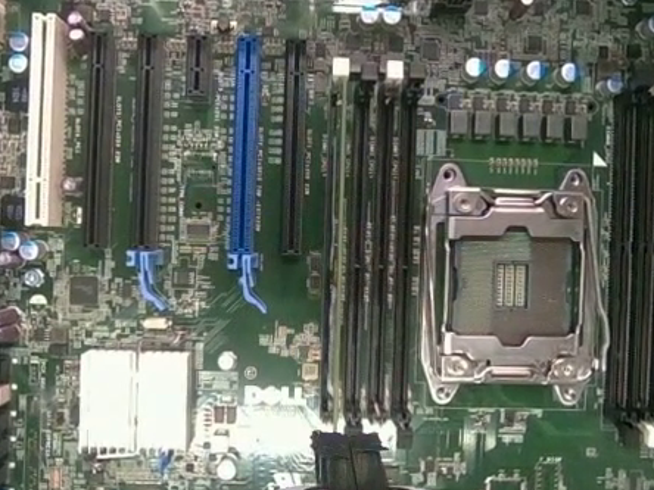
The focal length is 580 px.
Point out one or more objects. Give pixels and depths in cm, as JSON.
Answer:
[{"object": "cpu socket", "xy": [516, 283], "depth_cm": 25.6}]

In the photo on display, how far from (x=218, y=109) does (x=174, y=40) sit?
0.118 feet

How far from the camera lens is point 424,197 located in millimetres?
254

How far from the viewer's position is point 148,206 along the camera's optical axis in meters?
0.245

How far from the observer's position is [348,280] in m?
0.254

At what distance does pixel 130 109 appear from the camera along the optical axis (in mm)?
250

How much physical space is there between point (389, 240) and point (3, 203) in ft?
0.547

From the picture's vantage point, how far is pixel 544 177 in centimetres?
25.8

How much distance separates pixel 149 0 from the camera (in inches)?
9.82

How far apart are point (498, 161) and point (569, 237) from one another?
45 mm

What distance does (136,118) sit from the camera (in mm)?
247

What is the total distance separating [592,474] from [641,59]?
0.189m

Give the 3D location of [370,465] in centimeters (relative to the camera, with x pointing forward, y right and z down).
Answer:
(13.2, 1.0, 5.0)

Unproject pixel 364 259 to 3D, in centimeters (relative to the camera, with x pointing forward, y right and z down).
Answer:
(25.4, 1.6, 0.6)

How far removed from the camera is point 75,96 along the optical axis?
24.8 centimetres
